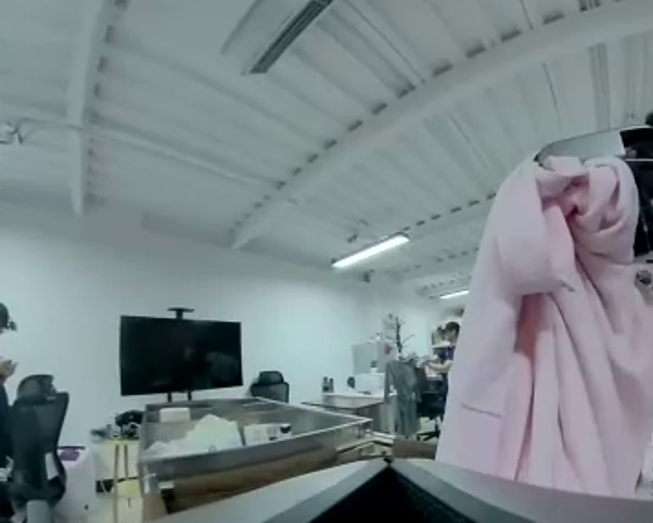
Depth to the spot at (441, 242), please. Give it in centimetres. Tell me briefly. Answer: The camera is separated from the spot at (441, 242) by 385.5 cm.
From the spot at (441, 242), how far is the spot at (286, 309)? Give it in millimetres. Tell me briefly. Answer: The Euclidean distance from the spot at (441, 242) to the spot at (286, 309) measures 2452 mm.
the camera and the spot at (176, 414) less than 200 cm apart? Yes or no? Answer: yes
